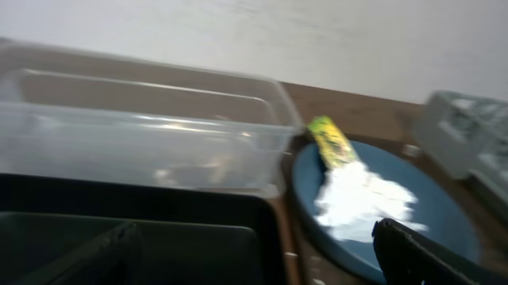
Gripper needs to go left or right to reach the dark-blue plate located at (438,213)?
right
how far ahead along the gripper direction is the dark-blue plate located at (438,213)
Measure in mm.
approx. 170 mm
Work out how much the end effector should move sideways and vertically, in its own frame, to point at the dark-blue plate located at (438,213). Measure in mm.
221 mm to the right, 140 mm down
